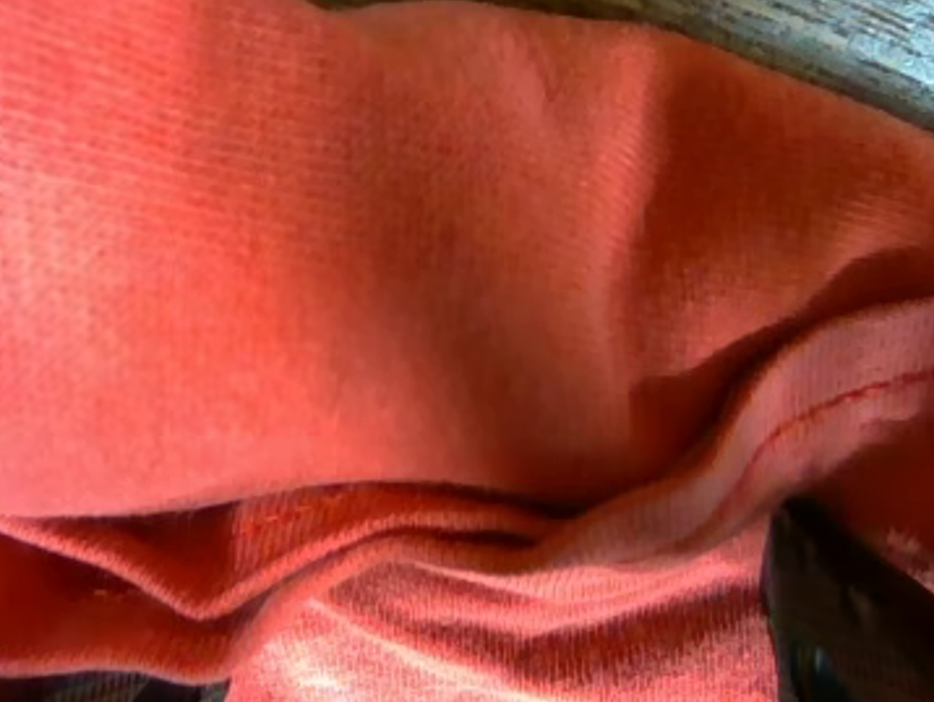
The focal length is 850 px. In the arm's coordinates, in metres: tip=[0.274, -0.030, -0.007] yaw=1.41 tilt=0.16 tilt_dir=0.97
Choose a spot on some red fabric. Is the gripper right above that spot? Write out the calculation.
Red fabric: at (285, 345)
Spot straight below the gripper: (497, 539)
Gap right in the image ≈ -0.018 m
Gap up in the image ≈ 0.037 m
Image right, in the arm's axes = (cos(yaw), sin(yaw)) = (cos(1.41), sin(1.41)) = (0.160, 0.987)
Image up, in the arm's axes = (-sin(yaw), cos(yaw)) = (-0.987, 0.160)
Move = gap right × image right + gap up × image up = -0.018 × (0.160, 0.987) + 0.037 × (-0.987, 0.160) = (-0.039, -0.012) m
New position = tip + move = (0.274, -0.030) + (-0.039, -0.012) = (0.235, -0.042) m
Distance to move = √((-0.039)² + (-0.012)²) = 0.041 m
Lined up (within 0.02 m)? 0.041 ≥ 0.02, so no
